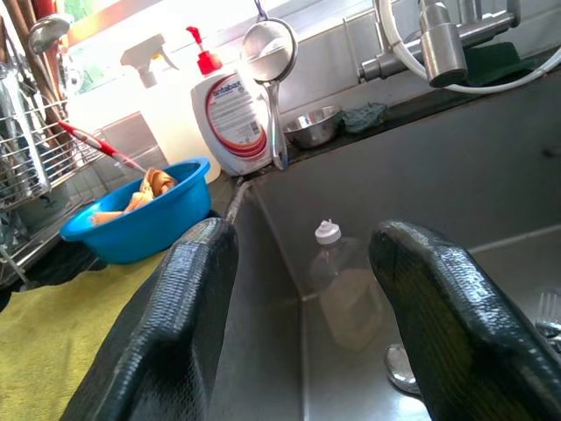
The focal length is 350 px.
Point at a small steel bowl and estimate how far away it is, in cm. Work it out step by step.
Position in the image: (314, 127)
Endpoints: (288, 138), (341, 119)
Size in the image = √((341 - 288)² + (138 - 119)²) = 56 px
True size ≈ 7.5 cm
Depth = focal length · true size / size in the image = 350 · 7.5 / 56 = 46.9 cm
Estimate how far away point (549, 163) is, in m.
0.454
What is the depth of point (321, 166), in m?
0.468
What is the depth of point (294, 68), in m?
0.485
